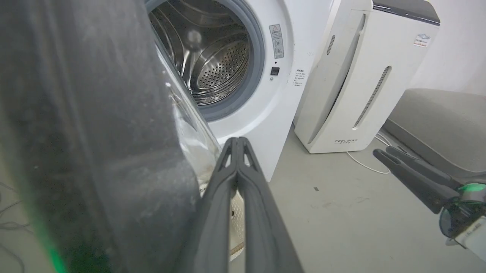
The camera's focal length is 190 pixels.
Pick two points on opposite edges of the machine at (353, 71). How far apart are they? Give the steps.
Real size: about 39.7 cm
Edge pixels: (320, 59), (404, 90)
Size in the image = sqrt((404 - 320)^2 + (90 - 59)^2) = 90 px
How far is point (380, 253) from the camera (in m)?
0.61
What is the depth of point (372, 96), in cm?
82.5
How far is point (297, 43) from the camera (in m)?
0.45
